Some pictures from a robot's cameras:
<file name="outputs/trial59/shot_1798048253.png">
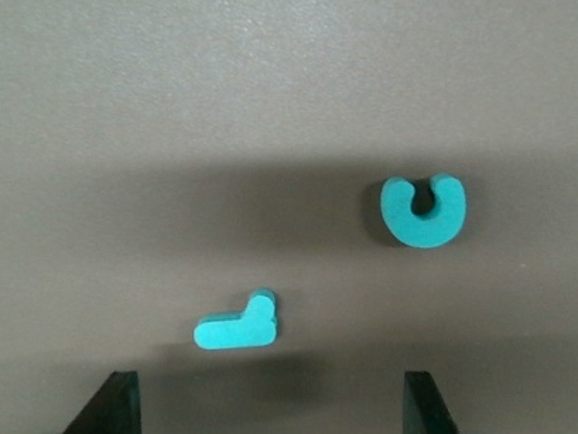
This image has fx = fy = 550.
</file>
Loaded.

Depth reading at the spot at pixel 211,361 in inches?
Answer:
Depth: 7 inches.
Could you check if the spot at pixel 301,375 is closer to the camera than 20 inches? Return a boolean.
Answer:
true
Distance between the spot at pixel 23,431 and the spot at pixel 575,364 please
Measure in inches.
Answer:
7 inches or so.
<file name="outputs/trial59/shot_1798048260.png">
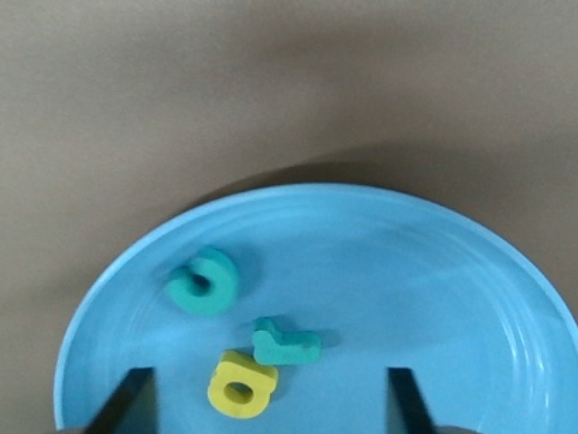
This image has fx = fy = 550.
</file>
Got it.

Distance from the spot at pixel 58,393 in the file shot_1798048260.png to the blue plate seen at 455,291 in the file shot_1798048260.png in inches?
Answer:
~6 inches
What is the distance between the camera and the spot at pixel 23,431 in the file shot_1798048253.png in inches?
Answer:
It's roughly 7 inches from the lens.
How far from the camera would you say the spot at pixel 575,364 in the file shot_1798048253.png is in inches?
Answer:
I'd say 7 inches.
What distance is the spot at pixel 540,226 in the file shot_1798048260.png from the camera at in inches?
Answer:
I'd say 8 inches.
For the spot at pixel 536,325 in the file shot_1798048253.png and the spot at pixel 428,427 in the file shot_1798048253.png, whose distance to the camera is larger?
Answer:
It's the spot at pixel 536,325 in the file shot_1798048253.png.
